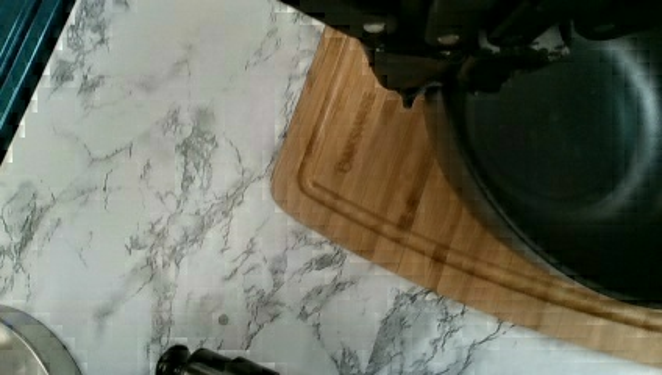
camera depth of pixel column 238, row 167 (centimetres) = 30.8
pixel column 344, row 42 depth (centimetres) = 29.0
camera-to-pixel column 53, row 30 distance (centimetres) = 36.4
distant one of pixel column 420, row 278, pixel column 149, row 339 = pixel column 149, row 339
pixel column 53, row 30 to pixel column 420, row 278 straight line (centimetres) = 32.6
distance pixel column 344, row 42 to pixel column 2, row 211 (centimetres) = 27.3
